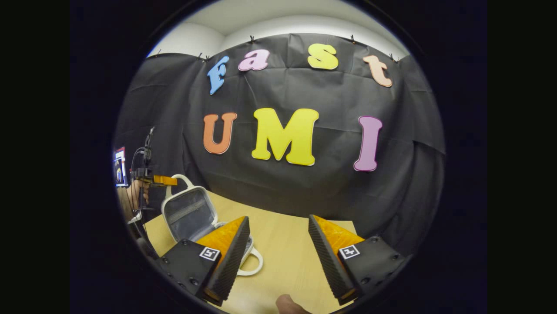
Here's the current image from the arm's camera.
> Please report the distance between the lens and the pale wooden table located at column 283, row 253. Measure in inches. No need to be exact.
21 inches
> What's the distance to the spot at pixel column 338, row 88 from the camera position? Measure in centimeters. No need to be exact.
59 centimeters
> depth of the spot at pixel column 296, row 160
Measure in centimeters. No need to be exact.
71 centimeters
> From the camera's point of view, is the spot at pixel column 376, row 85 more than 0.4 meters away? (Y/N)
Y
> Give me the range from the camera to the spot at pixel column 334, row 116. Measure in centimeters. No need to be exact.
62 centimeters
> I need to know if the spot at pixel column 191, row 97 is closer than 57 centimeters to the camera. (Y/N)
N
